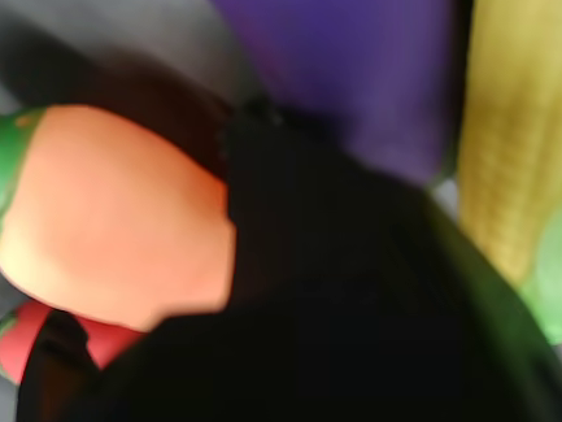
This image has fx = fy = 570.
pixel (95, 40) depth from viewpoint	5 inches
depth reading for pixel (18, 91)	5 inches
distance camera to pixel (181, 65)	5 inches
pixel (157, 7) depth estimate	4 inches
measured depth of pixel (156, 17)	5 inches
camera-to-pixel (178, 31) distance	5 inches
